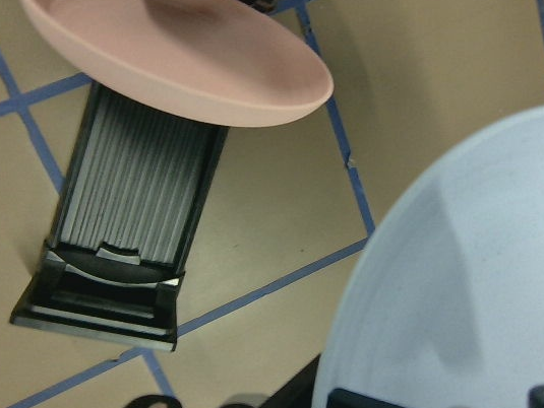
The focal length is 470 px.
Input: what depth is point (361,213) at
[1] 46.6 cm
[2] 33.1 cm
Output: 1
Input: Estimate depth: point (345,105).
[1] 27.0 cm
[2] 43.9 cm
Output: 2
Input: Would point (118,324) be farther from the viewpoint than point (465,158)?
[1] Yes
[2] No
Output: 1
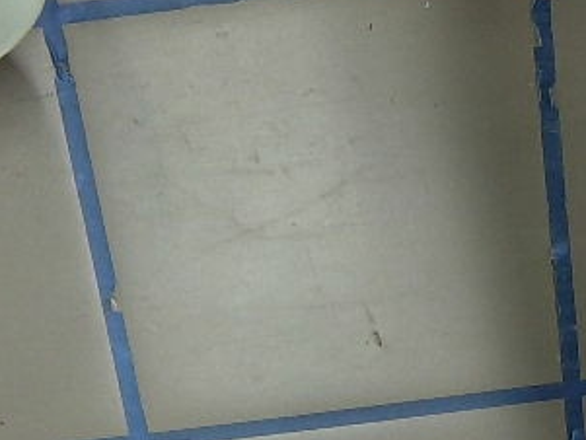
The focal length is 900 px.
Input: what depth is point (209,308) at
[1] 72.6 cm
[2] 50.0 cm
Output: 2
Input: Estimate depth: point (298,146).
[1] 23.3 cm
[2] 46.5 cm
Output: 2
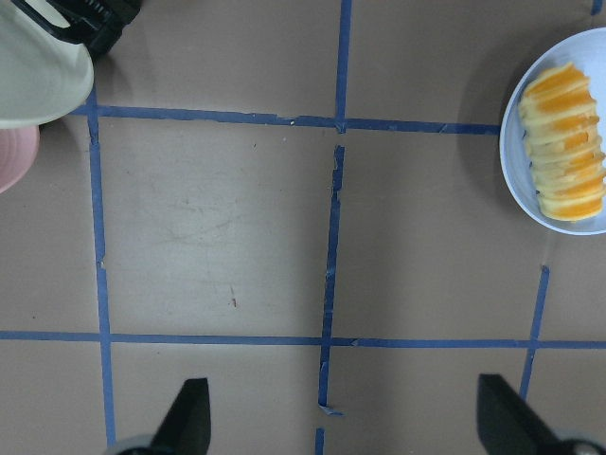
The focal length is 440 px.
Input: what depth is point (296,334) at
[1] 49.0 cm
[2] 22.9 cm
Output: 1
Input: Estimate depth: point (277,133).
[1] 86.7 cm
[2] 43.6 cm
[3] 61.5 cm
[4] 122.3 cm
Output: 2
